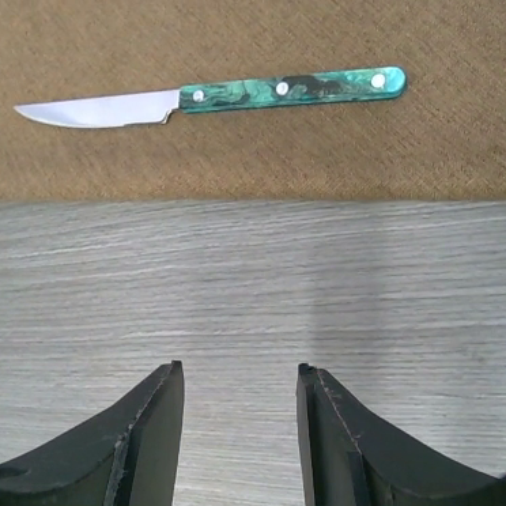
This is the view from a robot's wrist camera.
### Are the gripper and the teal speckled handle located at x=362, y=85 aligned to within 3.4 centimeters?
no

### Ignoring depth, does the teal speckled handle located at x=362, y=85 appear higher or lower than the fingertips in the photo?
higher

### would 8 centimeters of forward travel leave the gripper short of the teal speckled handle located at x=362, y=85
yes

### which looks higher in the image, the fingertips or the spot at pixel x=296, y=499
the fingertips

